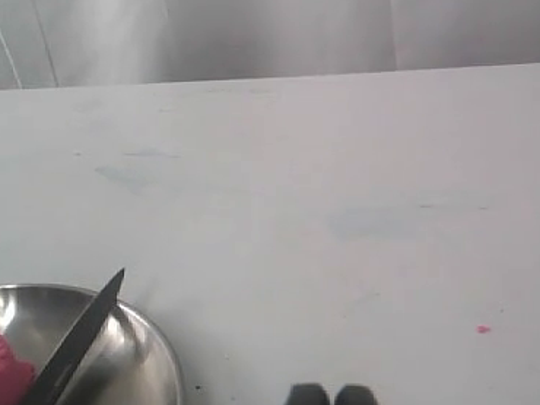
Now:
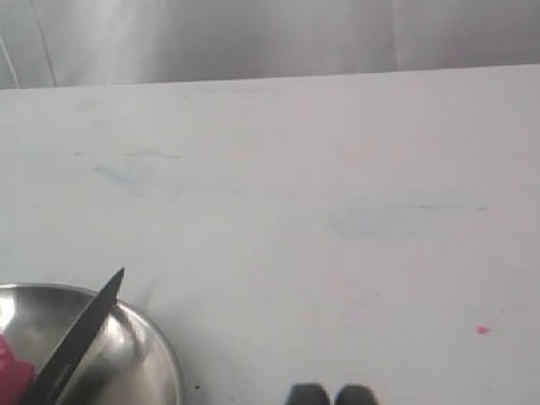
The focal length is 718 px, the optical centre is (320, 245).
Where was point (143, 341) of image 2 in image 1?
[144, 341]
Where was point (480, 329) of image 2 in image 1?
[480, 329]
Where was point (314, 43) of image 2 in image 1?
[315, 42]
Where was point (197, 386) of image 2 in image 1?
[198, 386]
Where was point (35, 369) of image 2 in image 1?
[36, 369]
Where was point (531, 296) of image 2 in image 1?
[532, 296]
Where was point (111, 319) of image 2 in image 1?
[112, 319]
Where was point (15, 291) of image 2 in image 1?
[15, 292]
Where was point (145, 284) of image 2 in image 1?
[145, 284]
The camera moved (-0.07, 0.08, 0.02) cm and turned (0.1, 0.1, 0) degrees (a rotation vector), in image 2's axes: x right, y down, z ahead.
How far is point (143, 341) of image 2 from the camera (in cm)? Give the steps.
Match in image 1: (144, 341)
Lens distortion: small
Without the rotation = (144, 341) rotated by (-0.1, -0.1, 0) degrees = (143, 342)
Disparity in y = 342 − 341 = 1 px, too small to triangulate
Estimated depth ≈ 37.5 cm
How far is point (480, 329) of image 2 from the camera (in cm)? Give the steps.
Match in image 1: (480, 329)
Lens distortion: small
Without the rotation = (480, 329) rotated by (-0.1, -0.1, 0) degrees = (479, 330)
Disparity in x = 479 − 480 = -1 px, too small to triangulate
Estimated depth ≈ 37.2 cm
